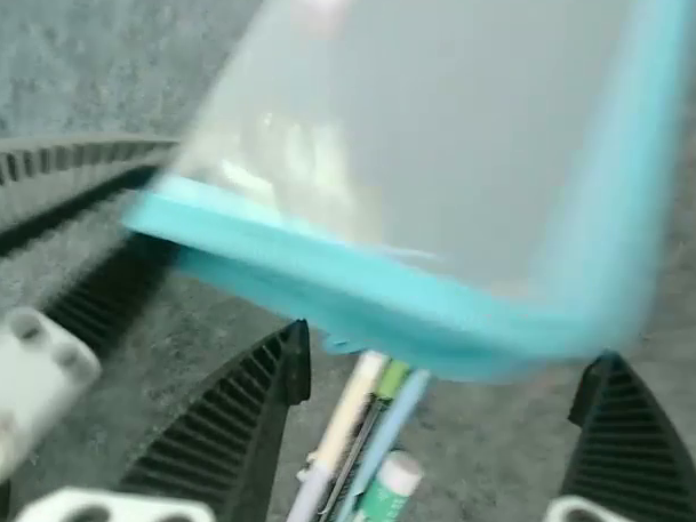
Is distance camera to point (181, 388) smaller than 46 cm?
Yes.

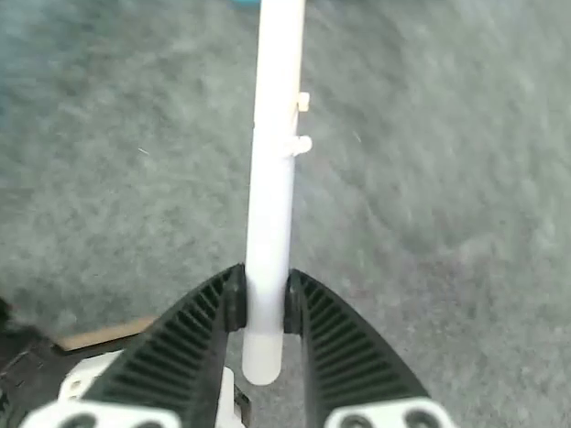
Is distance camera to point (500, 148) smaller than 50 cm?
Yes.

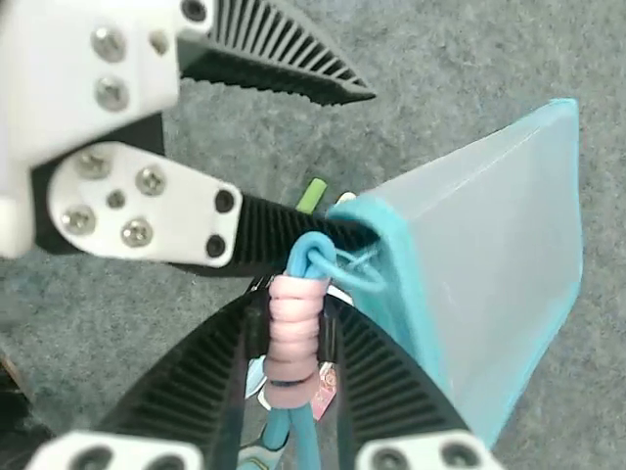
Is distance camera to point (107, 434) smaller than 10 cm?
Yes.

